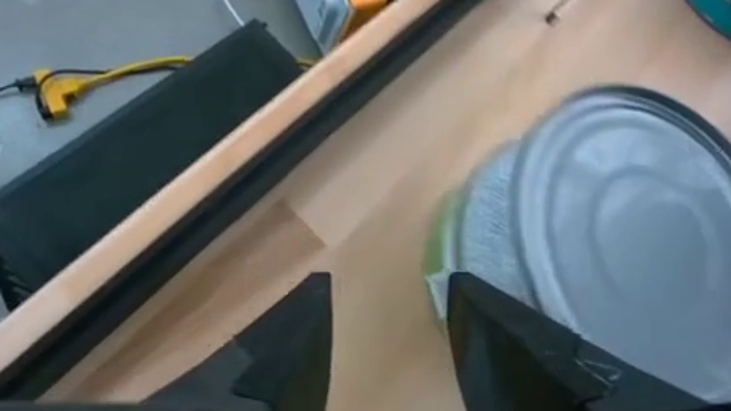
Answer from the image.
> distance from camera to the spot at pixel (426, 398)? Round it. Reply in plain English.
Seen from the camera, the spot at pixel (426, 398) lies at a depth of 13 inches.
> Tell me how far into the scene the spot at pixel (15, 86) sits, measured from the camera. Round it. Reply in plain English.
Relative to the camera, the spot at pixel (15, 86) sits at a depth of 44 inches.
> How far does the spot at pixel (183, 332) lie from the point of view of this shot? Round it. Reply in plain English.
From the lens, the spot at pixel (183, 332) is about 11 inches away.
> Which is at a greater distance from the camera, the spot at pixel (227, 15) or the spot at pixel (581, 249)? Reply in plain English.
Of the spot at pixel (227, 15) and the spot at pixel (581, 249), the one farther from the camera is the spot at pixel (227, 15).
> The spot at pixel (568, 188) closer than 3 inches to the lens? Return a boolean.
False
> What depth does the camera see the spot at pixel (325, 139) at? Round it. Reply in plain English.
The distance from the camera to the spot at pixel (325, 139) is 14 inches.
